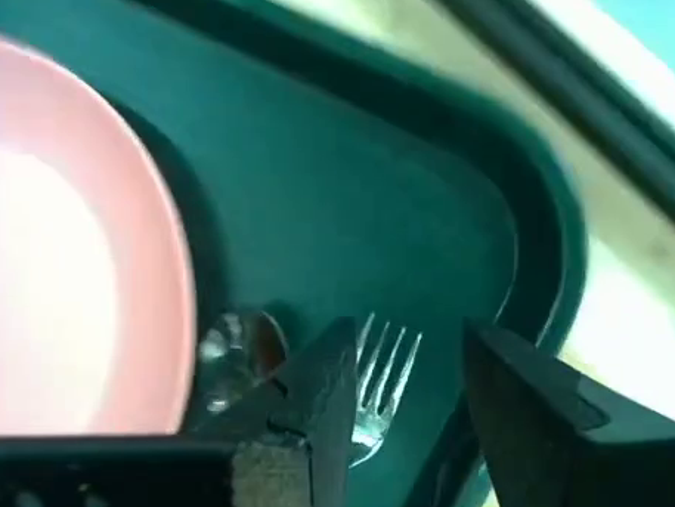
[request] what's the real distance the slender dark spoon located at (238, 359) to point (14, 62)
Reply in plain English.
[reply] Looks like 0.149 m.
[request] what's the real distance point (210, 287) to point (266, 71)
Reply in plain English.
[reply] Looks like 0.094 m.
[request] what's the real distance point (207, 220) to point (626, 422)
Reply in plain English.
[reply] Looks like 0.175 m.
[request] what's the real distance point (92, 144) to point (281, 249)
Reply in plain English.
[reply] Looks like 0.090 m.
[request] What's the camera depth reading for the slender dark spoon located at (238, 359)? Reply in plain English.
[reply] It's roughly 0.196 m from the lens.
